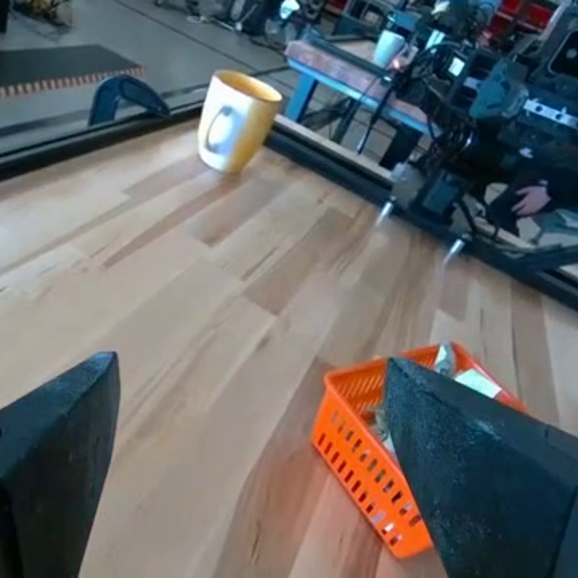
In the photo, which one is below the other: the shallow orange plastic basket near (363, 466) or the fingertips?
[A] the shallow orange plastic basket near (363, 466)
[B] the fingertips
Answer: [A] the shallow orange plastic basket near (363, 466)
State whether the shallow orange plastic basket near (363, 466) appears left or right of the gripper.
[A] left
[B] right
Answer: [B] right
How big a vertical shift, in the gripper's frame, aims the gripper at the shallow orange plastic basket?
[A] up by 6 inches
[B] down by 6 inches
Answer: [B] down by 6 inches
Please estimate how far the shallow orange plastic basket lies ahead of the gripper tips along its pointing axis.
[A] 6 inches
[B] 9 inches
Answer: [A] 6 inches
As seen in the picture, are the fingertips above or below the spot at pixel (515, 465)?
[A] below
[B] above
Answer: [B] above
